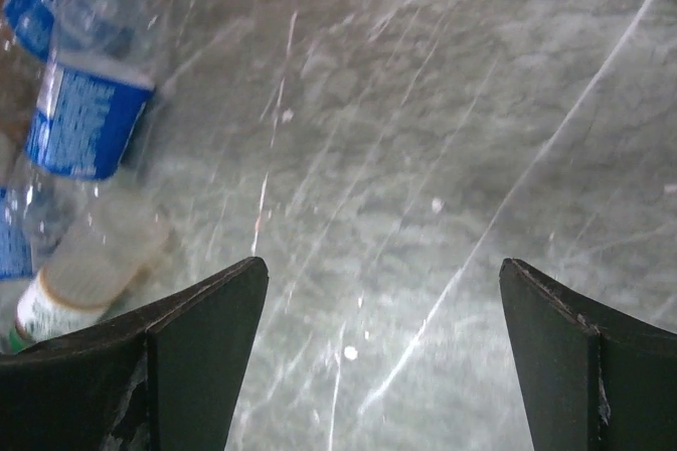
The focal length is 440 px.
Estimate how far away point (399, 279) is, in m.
0.223
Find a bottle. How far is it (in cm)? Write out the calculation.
Position in the image: (115, 238)
Edges: (55, 250), (112, 305)
Apparent span = √((112 - 55)² + (305 - 250)²) = 79 px
Real span ≈ 5.3 cm
Depth = focal length · real span / apparent span = 440 · 5.3 / 79 = 29.5 cm
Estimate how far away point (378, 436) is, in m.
0.228
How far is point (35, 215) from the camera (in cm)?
32.1
